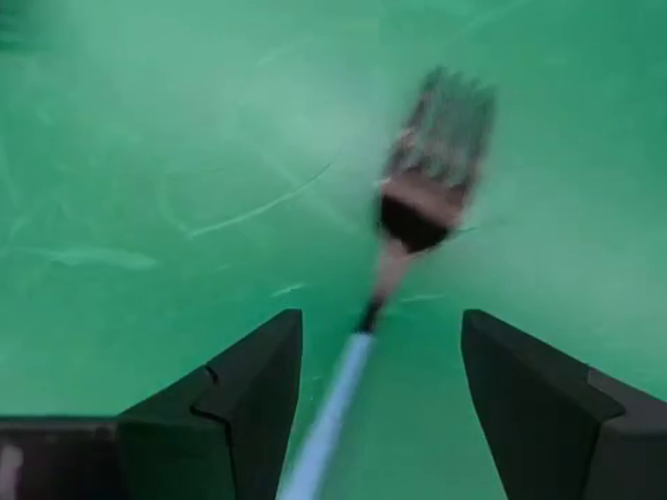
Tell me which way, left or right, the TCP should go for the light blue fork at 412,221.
right
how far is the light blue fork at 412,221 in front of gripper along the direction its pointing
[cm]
4.8 centimetres
